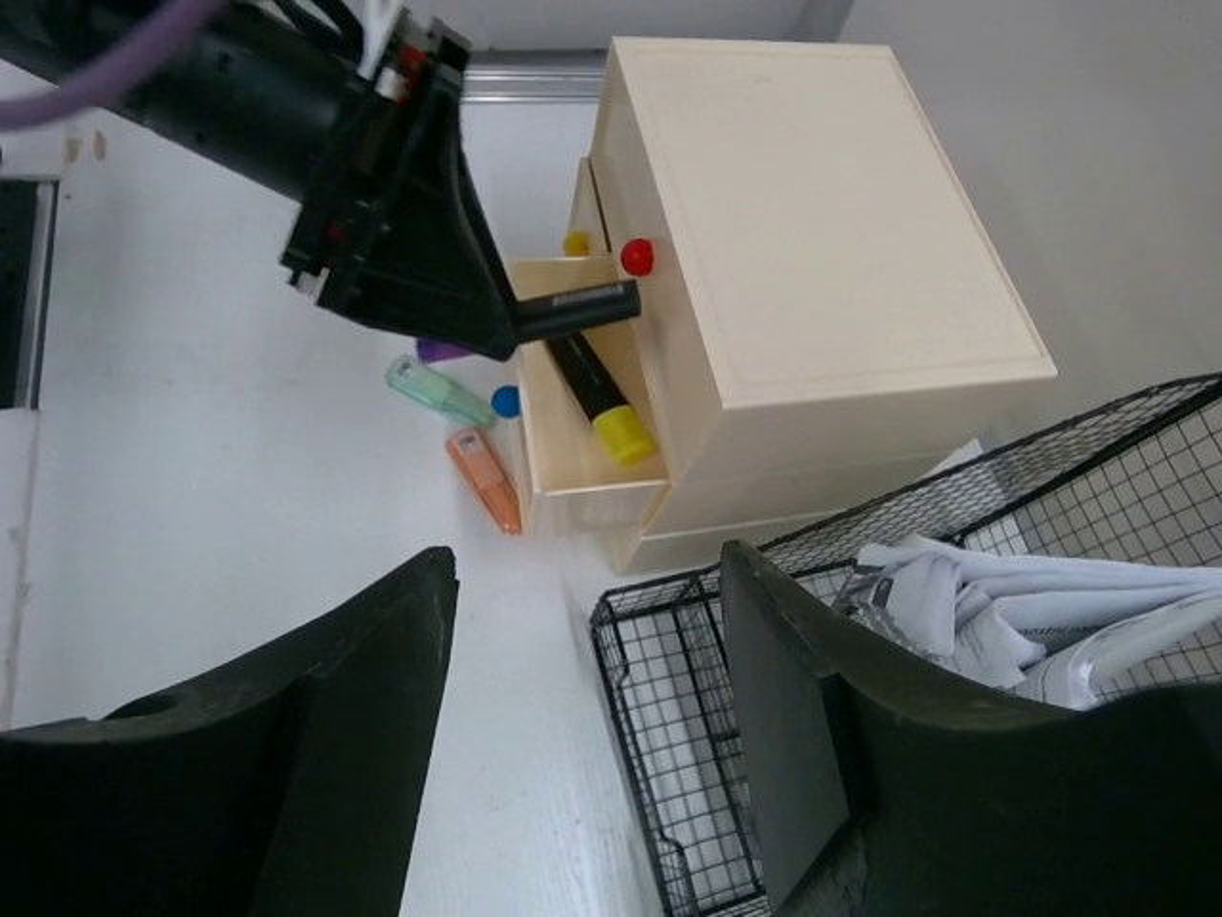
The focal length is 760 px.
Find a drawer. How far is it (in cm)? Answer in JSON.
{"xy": [833, 323], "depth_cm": 33.8}
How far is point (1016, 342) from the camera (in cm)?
35.1
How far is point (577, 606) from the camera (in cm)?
50.7
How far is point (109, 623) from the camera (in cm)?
45.1
